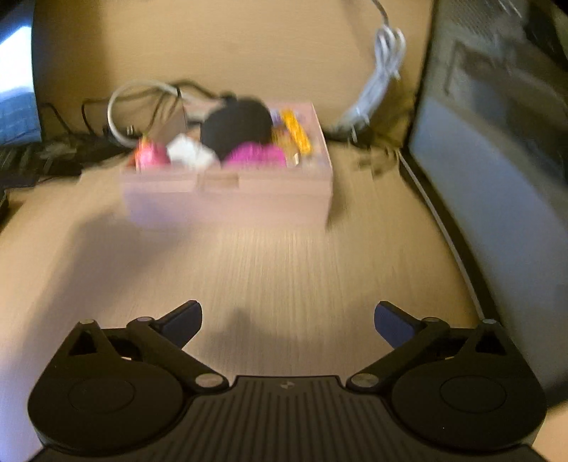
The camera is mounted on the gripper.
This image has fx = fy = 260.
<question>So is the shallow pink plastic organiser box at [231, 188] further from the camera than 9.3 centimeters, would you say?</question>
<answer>yes</answer>
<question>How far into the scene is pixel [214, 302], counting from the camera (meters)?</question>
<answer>0.197</answer>
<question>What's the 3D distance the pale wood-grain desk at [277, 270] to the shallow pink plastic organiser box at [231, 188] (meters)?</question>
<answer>0.078</answer>
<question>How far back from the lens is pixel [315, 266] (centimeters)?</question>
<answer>22.9</answer>
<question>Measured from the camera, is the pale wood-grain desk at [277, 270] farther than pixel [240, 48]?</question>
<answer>no</answer>
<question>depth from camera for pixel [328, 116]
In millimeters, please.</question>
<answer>383</answer>
